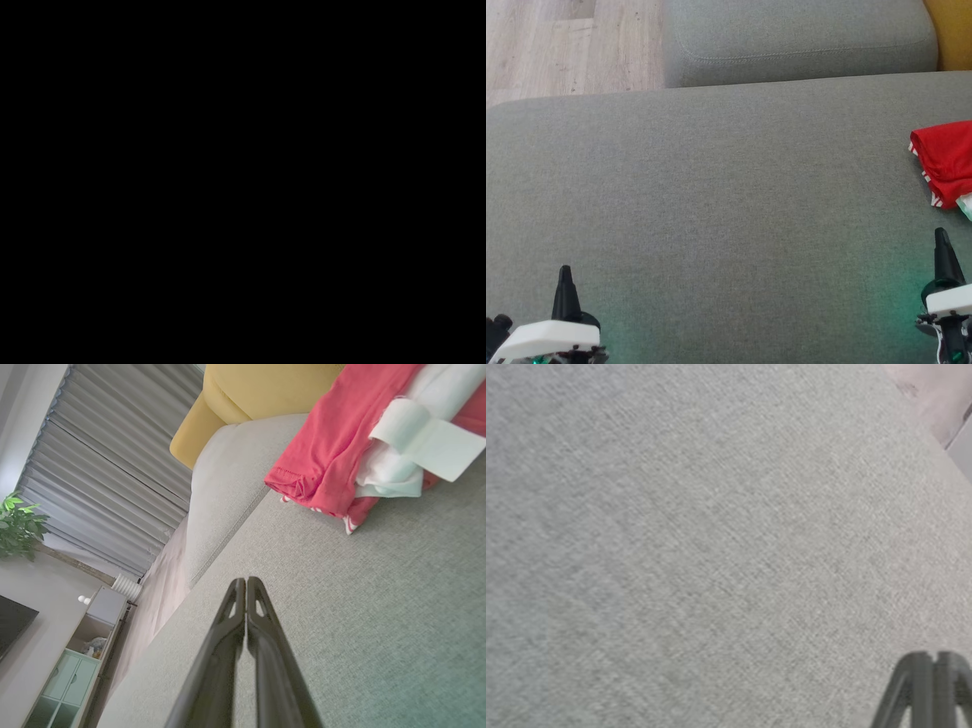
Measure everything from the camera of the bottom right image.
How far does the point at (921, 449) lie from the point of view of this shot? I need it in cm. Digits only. 35.8
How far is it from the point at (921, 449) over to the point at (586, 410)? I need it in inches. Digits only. 8.8
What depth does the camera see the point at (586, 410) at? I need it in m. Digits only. 0.198
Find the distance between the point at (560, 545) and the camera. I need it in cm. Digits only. 16.6
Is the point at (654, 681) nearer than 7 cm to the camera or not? No.
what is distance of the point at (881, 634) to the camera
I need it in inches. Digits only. 8.5
